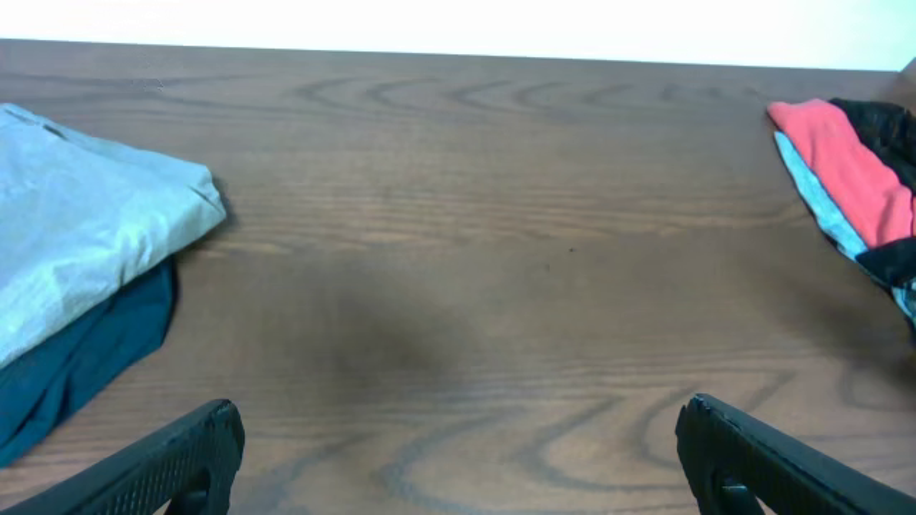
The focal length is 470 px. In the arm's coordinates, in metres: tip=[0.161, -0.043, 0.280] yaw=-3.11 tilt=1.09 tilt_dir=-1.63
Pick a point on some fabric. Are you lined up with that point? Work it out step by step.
Fabric: at (62, 372)
Where the gripper would land, going straight down: below the picture
Offset right in the picture ≈ -0.251 m
Offset up in the picture ≈ 0.100 m
Picture right, in the arm's axes = (cos(yaw), sin(yaw)) = (cos(-3.11), sin(-3.11)) = (-1.000, -0.032)
Picture up, in the arm's axes = (-sin(yaw), cos(yaw)) = (0.032, -1.000)
Move = offset right · picture right + offset up · picture up = -0.251 · (-1.000, -0.032) + 0.100 · (0.032, -1.000) = (0.254, -0.092) m
New position = tip + move = (0.161, -0.043) + (0.254, -0.092) = (0.415, -0.135) m
Distance to move = √(0.254² + (-0.092)²) = 0.270 m
Lined up (within 0.02 m)? 0.270 ≥ 0.02, so no
